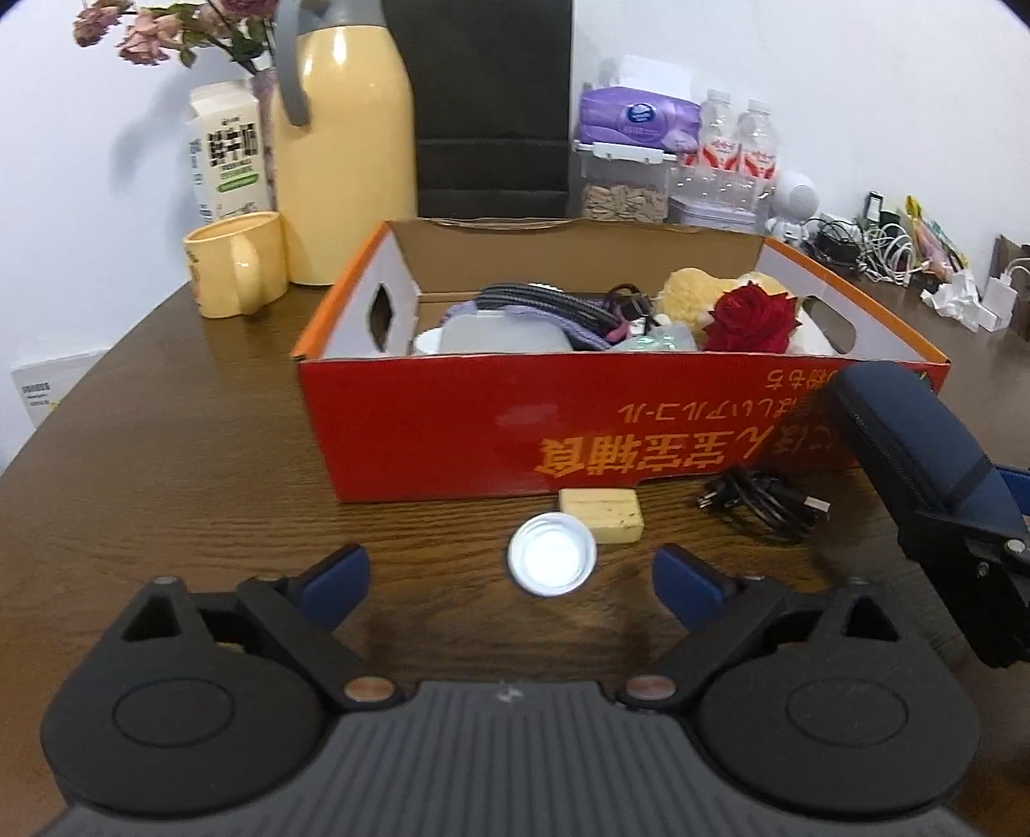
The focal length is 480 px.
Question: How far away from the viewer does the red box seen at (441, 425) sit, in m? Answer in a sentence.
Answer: The distance from the camera to the red box seen at (441, 425) comes out to 0.17 m.

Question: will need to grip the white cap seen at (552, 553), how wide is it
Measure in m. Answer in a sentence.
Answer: Width-wise, the white cap seen at (552, 553) comes in at 0.03 m.

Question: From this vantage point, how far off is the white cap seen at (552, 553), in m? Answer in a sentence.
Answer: From the look of it, the white cap seen at (552, 553) is 0.17 m from the camera.

